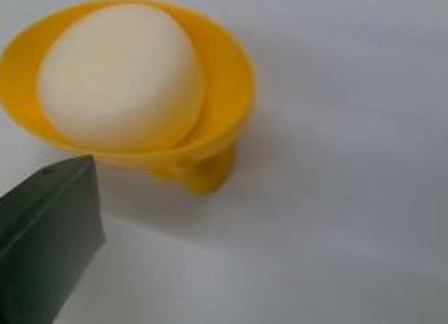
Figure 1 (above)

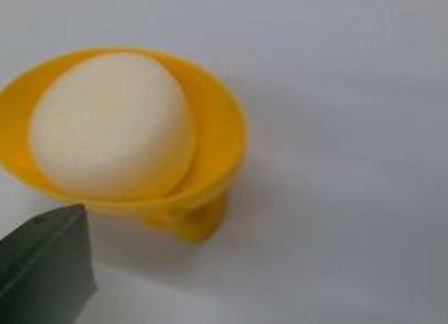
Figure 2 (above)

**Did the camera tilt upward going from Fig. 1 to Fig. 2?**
yes

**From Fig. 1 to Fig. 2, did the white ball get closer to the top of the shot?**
no

